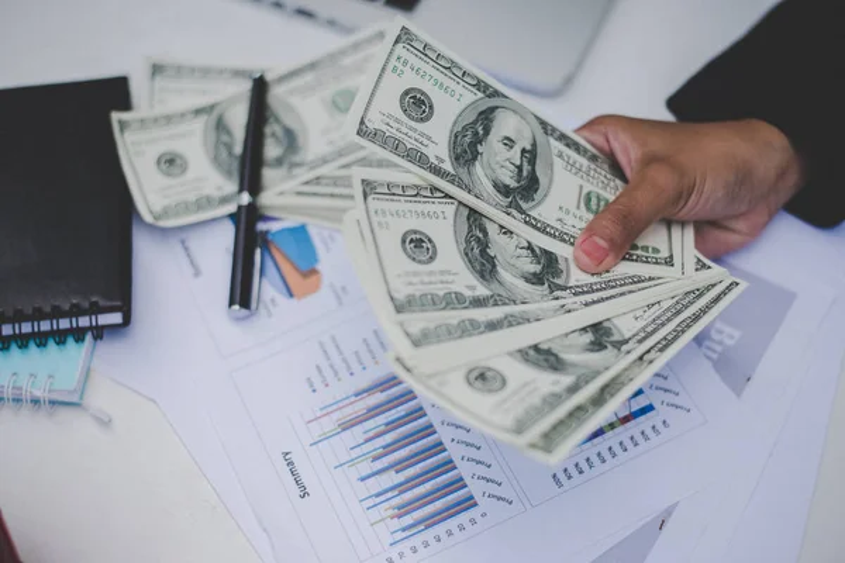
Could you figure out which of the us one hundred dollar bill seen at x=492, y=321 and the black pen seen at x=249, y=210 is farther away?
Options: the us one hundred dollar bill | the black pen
the black pen
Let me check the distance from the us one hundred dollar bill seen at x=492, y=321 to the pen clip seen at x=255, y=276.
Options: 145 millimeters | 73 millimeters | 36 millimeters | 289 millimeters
145 millimeters
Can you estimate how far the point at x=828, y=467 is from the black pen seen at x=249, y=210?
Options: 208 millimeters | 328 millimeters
328 millimeters
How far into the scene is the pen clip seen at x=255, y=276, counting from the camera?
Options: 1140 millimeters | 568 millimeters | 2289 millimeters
568 millimeters
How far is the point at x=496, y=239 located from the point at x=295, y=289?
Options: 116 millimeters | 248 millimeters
116 millimeters
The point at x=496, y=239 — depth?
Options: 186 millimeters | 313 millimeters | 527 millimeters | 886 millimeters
527 millimeters
